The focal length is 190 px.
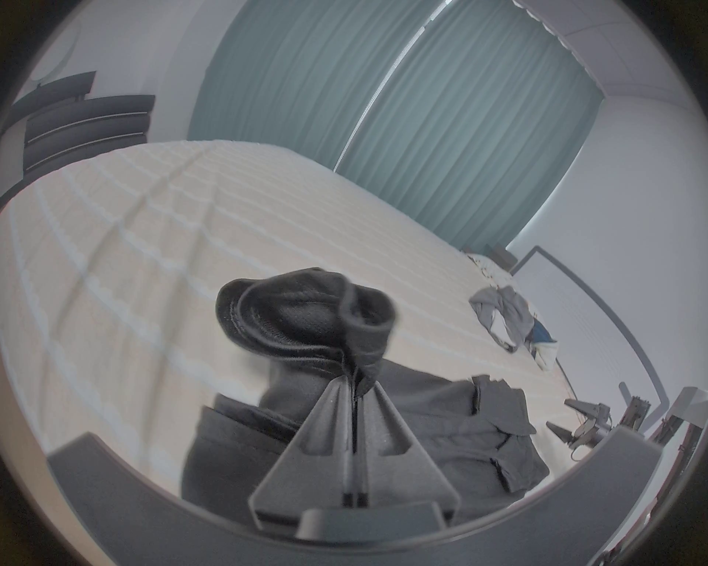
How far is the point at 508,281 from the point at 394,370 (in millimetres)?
1238

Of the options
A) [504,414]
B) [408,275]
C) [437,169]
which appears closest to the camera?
[504,414]

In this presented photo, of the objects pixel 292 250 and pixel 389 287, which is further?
pixel 389 287

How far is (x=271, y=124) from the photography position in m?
1.22

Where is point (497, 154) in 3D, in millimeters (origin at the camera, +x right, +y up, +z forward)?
(1141, 1019, 1103)

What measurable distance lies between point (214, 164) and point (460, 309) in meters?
0.77

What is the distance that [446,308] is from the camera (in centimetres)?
44.3

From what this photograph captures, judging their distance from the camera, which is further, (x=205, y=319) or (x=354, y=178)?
(x=354, y=178)

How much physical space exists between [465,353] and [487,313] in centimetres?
25.7

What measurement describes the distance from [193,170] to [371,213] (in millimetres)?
609

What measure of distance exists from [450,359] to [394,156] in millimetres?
1480

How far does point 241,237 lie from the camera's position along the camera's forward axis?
0.842 feet

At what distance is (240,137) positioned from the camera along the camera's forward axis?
4.209 feet

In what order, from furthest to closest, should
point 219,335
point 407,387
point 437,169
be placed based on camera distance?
point 437,169 → point 407,387 → point 219,335

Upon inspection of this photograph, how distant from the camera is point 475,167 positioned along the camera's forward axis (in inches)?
47.59

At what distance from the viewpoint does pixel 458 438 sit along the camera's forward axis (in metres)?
0.17

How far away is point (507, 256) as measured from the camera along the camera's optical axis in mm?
1400

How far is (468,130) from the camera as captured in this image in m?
1.06

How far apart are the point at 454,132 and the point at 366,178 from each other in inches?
30.81

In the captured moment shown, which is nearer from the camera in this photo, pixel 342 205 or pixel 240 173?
pixel 240 173

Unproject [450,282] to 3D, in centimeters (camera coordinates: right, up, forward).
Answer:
(33.4, 0.1, 61.3)

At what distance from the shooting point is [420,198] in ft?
4.70

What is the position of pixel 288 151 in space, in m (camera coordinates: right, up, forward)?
(-0.403, 0.830, 1.026)
